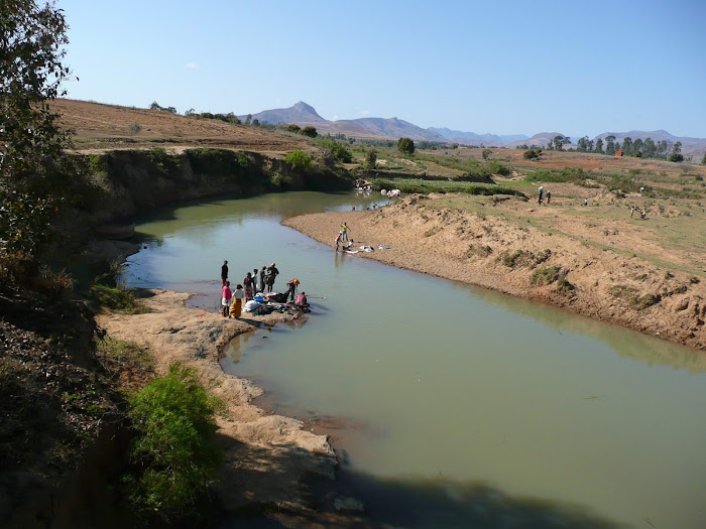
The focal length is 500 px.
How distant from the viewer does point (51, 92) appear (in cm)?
818

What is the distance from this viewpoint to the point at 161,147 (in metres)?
41.1

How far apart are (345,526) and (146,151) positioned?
113 ft

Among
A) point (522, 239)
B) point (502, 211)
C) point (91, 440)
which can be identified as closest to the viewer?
point (91, 440)

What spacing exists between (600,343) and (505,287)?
5.42 meters

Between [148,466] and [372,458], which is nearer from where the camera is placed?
[148,466]

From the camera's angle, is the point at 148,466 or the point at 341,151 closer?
the point at 148,466

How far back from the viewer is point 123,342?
1230cm

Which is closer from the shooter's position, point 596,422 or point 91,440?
point 91,440

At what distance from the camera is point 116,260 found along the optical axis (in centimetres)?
1931

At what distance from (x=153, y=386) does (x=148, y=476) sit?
1.60 metres

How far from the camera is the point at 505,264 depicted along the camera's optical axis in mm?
23438

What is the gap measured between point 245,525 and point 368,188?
4640 centimetres

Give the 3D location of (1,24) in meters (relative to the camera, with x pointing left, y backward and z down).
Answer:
(5.02, -7.20, -3.43)

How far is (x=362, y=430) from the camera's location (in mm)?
10719

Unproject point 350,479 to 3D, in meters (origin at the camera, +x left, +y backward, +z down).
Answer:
(0.05, -9.14, 3.90)

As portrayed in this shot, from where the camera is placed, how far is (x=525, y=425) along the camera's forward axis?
1147 cm

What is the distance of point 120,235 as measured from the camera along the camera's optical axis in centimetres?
2475

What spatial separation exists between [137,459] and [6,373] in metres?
2.05

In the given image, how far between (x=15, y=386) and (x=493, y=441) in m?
8.78

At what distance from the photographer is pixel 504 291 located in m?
21.2

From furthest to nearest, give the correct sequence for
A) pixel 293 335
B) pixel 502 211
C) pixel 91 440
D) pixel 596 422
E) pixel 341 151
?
pixel 341 151 → pixel 502 211 → pixel 293 335 → pixel 596 422 → pixel 91 440

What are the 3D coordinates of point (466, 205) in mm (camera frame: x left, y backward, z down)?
(-7295, -32406, -3826)
